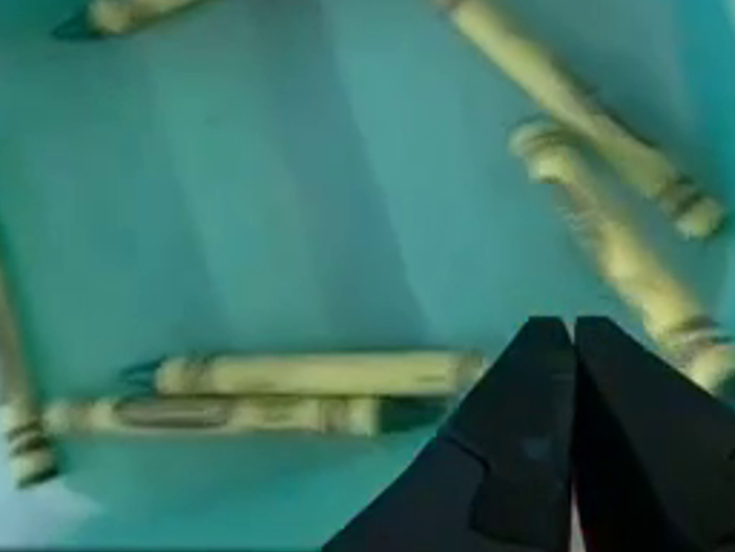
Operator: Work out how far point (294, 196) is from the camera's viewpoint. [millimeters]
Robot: Approximately 209mm.
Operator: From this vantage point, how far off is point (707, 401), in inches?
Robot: It's roughly 3.1in from the lens.
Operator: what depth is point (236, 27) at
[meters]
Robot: 0.211m.
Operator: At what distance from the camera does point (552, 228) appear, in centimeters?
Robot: 18.9cm from the camera.
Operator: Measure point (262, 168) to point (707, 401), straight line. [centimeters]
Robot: The distance is about 14.6cm.
